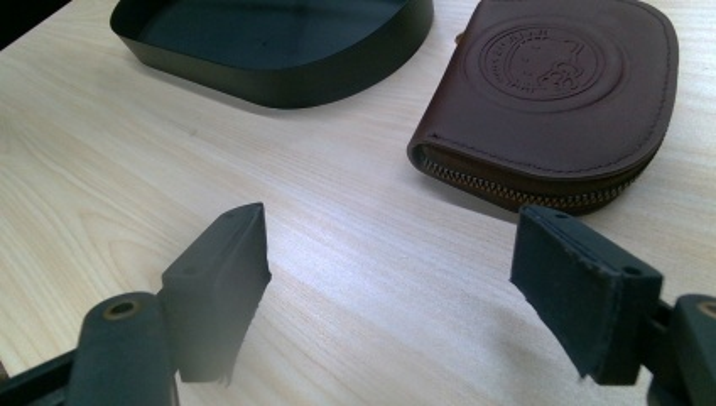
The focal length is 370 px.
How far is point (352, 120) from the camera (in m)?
0.205
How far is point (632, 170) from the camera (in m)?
0.124
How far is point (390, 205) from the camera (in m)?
0.168
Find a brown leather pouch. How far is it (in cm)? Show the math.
Location: (541, 131)
Opposite edges: (454, 53), (660, 143)
Span in pixels = sqrt((660 - 454)^2 + (143 - 53)^2) = 225 px
Actual span: about 8.8 cm
Distance from the camera = focal length * actual span / span in pixels = 370 * 8.8 / 225 = 14.5 cm
